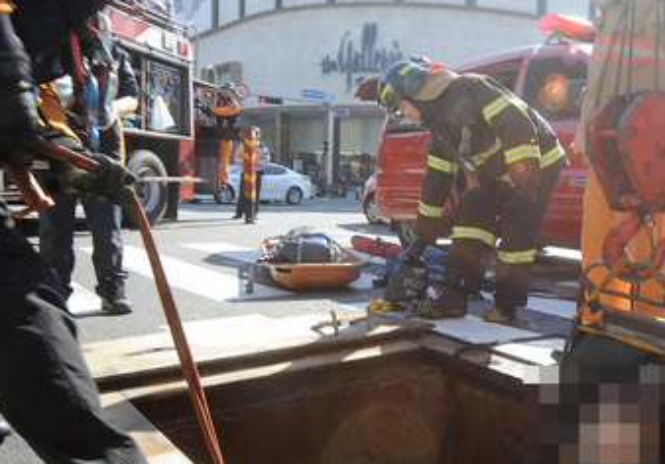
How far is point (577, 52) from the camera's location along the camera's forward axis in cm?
536

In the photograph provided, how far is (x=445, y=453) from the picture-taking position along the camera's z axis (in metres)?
2.86

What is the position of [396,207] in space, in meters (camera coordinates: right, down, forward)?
(0.66, -0.27, 6.77)

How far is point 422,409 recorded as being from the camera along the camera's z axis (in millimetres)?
2892

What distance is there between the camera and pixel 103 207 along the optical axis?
3.84 m

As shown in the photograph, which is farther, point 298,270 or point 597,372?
point 298,270

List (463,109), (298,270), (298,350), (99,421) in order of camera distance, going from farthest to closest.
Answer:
1. (298,270)
2. (463,109)
3. (298,350)
4. (99,421)

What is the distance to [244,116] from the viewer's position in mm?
35184

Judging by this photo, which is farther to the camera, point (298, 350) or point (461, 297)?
point (461, 297)

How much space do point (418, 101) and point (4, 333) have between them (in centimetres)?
309

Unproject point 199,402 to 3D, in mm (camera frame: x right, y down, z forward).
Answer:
(-339, 429, 1639)

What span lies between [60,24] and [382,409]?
2.13 m

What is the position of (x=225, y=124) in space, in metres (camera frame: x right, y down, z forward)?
(-1.80, -1.80, 10.59)

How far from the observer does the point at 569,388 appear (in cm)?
160

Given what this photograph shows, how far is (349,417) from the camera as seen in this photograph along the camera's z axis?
2.82 meters

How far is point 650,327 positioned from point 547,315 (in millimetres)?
2690

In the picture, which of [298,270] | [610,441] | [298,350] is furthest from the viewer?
[298,270]

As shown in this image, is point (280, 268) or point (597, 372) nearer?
point (597, 372)

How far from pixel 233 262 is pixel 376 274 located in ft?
4.44

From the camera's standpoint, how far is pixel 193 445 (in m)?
2.42

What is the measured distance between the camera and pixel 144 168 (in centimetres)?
752

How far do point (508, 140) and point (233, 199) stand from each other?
13.8 meters

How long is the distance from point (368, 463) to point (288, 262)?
2116 millimetres
